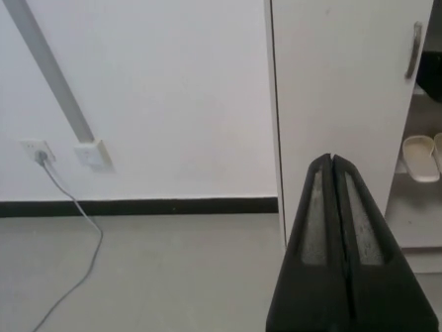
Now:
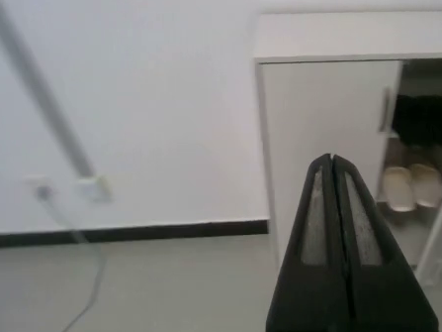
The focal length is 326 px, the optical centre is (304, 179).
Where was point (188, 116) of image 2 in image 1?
[193, 74]
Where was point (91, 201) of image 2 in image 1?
[91, 169]
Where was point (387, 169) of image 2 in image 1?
[407, 139]
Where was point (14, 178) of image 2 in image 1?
[11, 141]
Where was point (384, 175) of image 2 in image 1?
[404, 144]
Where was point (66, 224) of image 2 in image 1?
[65, 194]
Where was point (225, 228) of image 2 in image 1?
[231, 205]
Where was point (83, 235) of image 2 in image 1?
[82, 207]
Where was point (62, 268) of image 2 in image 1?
[60, 240]
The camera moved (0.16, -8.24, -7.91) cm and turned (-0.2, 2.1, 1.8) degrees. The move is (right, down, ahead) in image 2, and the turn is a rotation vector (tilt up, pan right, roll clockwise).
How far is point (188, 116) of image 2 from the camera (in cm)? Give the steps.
Same point in image 1: (193, 74)
Lens distortion: small
Corrected for the turn = (193, 74) rotated by (0.2, -2.1, -1.8) degrees = (176, 75)
Parallax in y = 75 - 116 = -41 px
Pixels from centre = 75 - 179 = -104 px
Depth = (focal length · move down - pixels from centre · move ahead) / parallax = (326 · (-8.24) - (-104) · (-7.91)) / (-41) = (-2686.24 - 822.64) / (-41) = -3508.88 / (-41) = 85.6 cm
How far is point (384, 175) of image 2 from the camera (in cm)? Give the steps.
Same point in image 1: (404, 144)
Lens distortion: small
Corrected for the turn = (404, 144) rotated by (0.2, -2.1, -1.8) degrees = (390, 140)
Parallax in y = 140 - 175 = -35 px
Pixels from centre = 140 - 179 = -39 px
Depth = (focal length · move down - pixels from centre · move ahead) / parallax = (326 · (-8.24) - (-39) · (-7.91)) / (-35) = (-2686.24 - 308.49) / (-35) = -2994.73 / (-35) = 85.6 cm
